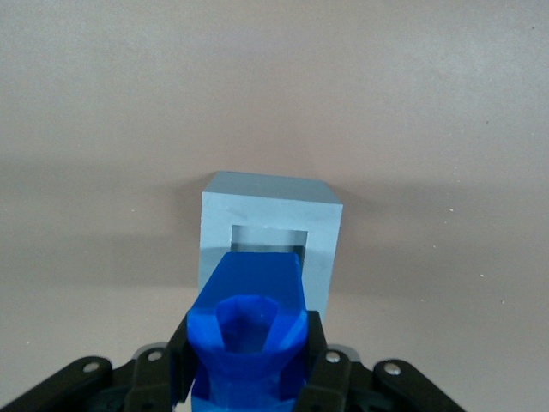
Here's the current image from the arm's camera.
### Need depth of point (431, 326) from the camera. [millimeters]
338 mm.

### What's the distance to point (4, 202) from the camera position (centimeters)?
28.0 cm.

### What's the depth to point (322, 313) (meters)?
0.236 m.

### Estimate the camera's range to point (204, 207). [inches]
8.2 in.

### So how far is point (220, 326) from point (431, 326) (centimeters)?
28.6 cm.

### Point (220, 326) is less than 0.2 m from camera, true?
Yes.

